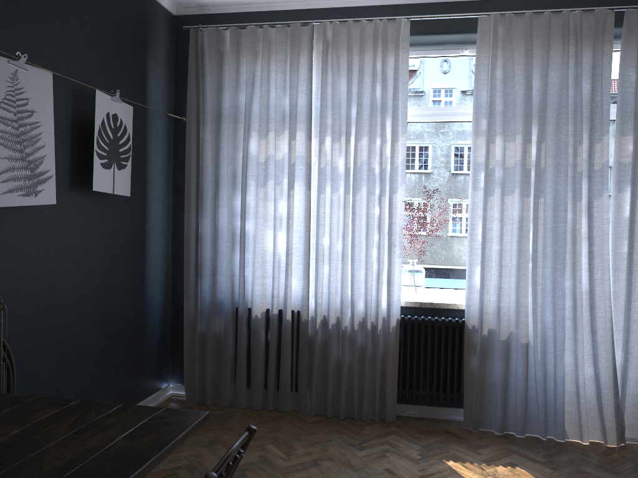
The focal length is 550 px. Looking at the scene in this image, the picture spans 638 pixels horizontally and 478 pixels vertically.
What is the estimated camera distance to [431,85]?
13.5 ft

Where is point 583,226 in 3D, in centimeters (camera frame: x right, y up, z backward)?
(171, 14, -358)

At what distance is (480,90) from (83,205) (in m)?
2.61

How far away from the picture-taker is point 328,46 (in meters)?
3.85

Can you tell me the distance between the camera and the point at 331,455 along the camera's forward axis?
3263mm

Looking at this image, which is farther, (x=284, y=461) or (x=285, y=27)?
(x=285, y=27)

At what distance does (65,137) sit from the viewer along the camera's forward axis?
3014 mm

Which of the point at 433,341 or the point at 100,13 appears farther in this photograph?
the point at 433,341

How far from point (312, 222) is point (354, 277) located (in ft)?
1.62

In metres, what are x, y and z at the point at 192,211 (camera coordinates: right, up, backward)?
(-0.93, 0.27, -4.09)

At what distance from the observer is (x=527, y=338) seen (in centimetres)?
362

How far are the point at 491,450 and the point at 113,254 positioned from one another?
2.67 m

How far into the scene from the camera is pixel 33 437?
1595mm

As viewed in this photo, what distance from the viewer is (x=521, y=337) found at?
3.63 meters

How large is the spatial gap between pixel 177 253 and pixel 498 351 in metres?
2.47

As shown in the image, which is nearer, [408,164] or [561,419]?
[561,419]

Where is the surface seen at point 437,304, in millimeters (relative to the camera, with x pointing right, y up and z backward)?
(836, -396, -3892)

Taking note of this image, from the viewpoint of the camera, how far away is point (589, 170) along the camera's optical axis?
3518 millimetres

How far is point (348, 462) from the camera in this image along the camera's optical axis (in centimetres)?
318

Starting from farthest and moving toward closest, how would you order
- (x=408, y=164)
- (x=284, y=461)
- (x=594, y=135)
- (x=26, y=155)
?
(x=408, y=164), (x=594, y=135), (x=284, y=461), (x=26, y=155)

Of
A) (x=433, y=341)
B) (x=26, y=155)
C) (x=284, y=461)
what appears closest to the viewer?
(x=26, y=155)

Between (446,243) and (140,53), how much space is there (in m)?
2.55

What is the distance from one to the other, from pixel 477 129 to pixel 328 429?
7.34 ft
